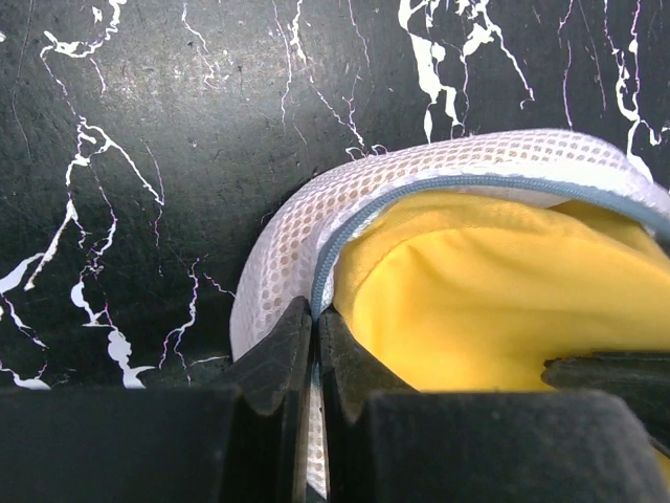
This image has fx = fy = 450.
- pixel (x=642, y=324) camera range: 0.141 meters
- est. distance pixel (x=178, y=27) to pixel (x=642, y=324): 0.189 meters
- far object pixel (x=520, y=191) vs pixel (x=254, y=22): pixel (x=254, y=22)
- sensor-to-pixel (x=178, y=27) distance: 0.167 meters
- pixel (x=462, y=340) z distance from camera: 0.155 meters
